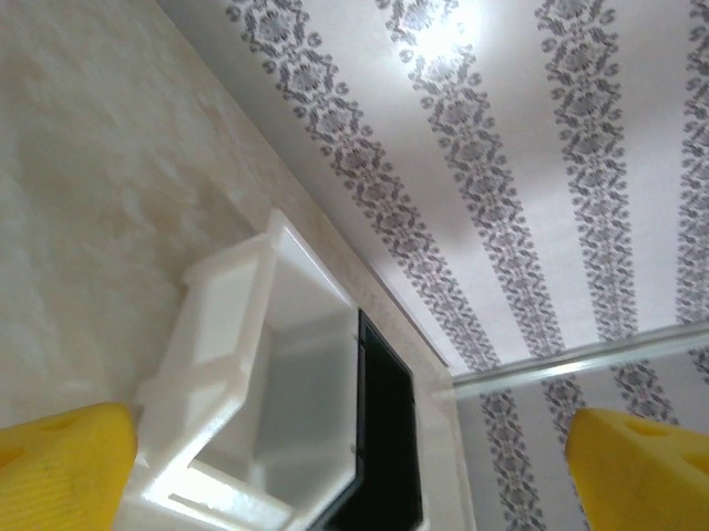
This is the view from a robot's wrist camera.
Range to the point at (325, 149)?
About 53.6 centimeters
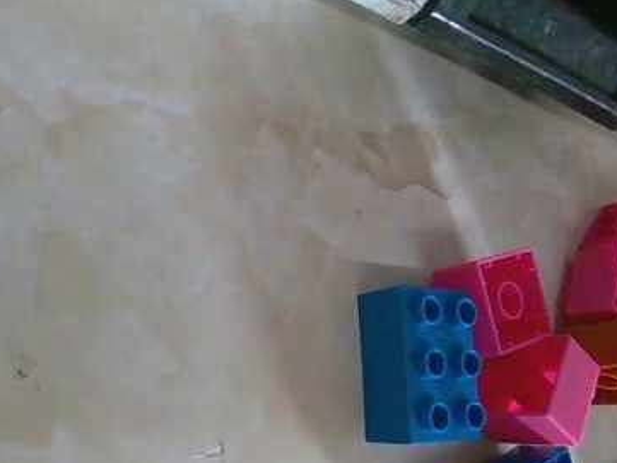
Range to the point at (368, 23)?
About 25.7 centimeters
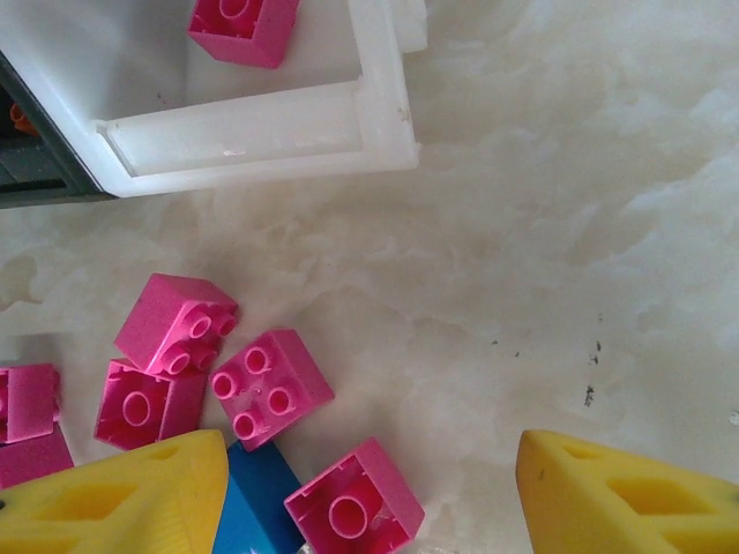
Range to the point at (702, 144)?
About 14.1 centimeters
